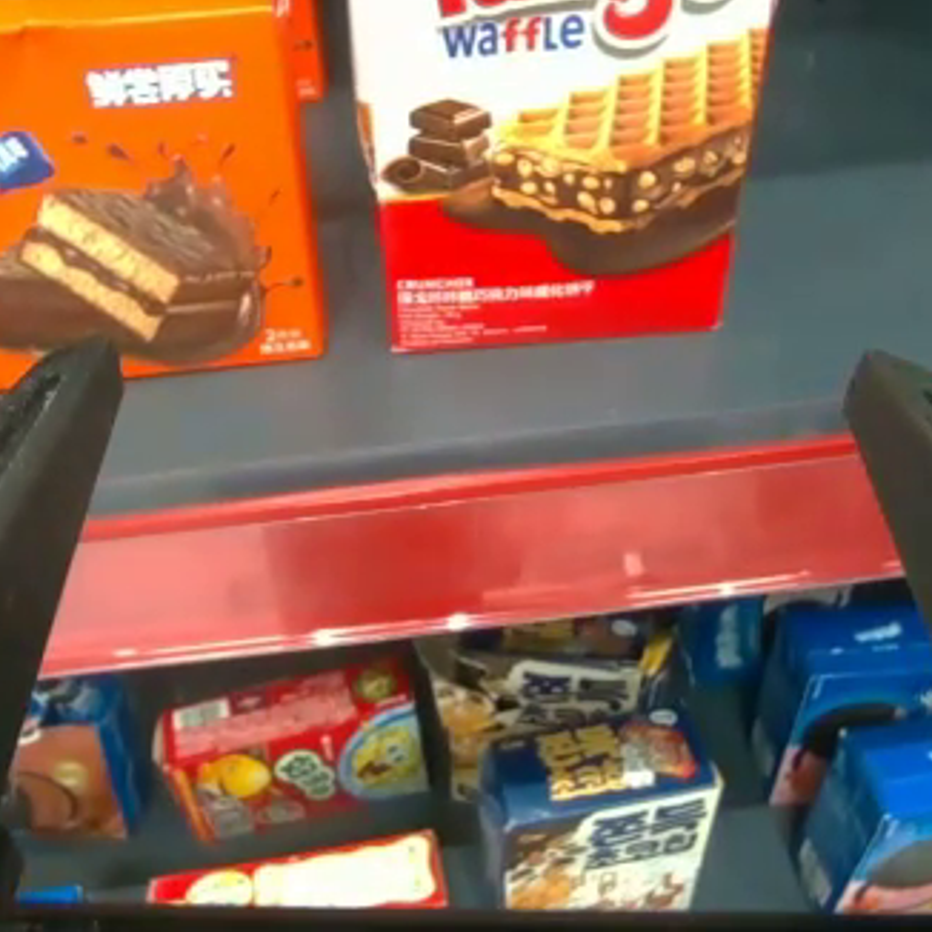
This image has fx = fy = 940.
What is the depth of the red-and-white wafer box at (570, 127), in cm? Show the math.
Actual size ≈ 10.0 cm
Edge pixels: (361, 127), (753, 127)
Size in pixels = 753 - 361 = 392 px
Depth = focal length * actual size / size in pixels = 940 * 10.0 / 392 = 24.0 cm
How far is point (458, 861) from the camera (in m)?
0.55
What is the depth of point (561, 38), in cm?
22.2
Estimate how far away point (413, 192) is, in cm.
24.5
